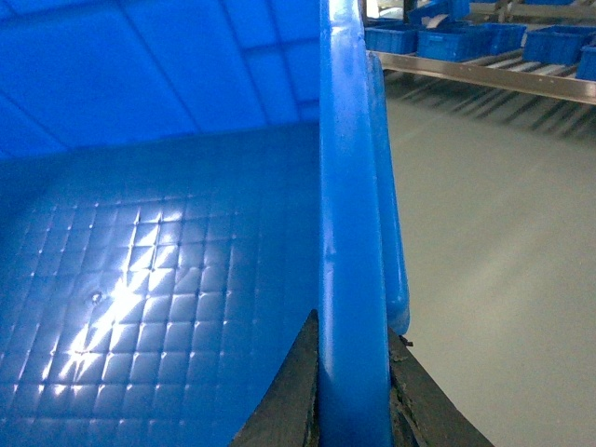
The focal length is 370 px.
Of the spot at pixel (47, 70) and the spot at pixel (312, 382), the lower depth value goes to the spot at pixel (312, 382).
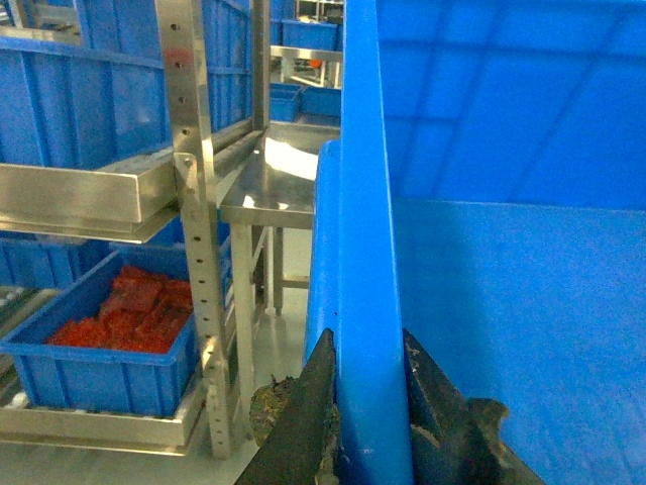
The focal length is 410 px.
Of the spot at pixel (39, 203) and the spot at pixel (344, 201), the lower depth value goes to the spot at pixel (344, 201).
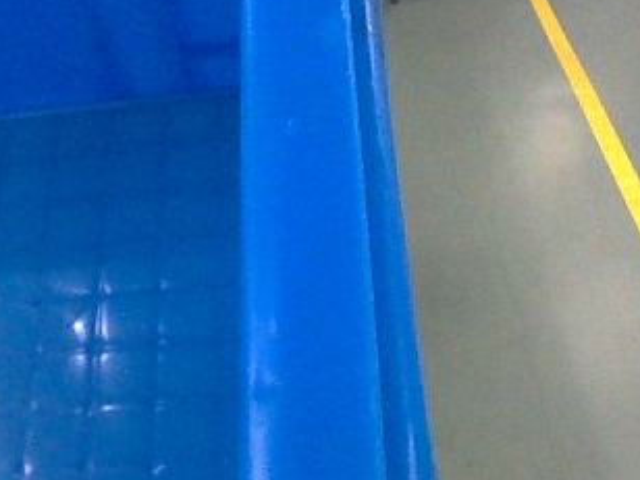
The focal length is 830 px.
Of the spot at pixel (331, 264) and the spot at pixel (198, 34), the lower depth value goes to the spot at pixel (331, 264).
